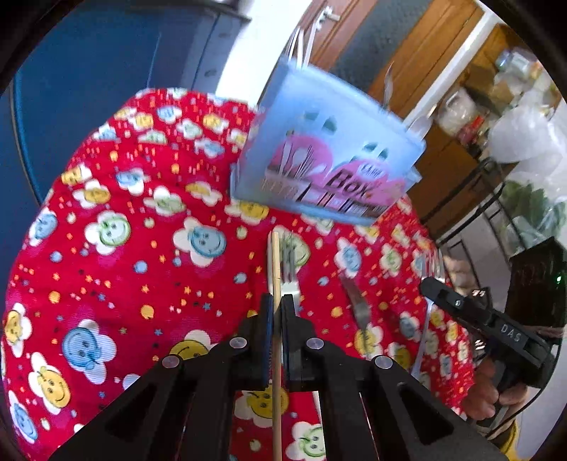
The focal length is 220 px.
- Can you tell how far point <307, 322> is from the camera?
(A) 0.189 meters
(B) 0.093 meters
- (B)
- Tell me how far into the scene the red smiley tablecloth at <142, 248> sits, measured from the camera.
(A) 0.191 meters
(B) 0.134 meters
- (B)
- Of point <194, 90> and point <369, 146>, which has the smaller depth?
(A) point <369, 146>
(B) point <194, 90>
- (A)
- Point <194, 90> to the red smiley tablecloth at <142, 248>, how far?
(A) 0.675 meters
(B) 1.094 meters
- (B)
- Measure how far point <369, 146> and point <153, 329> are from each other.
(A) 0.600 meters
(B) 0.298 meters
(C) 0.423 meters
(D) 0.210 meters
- (D)
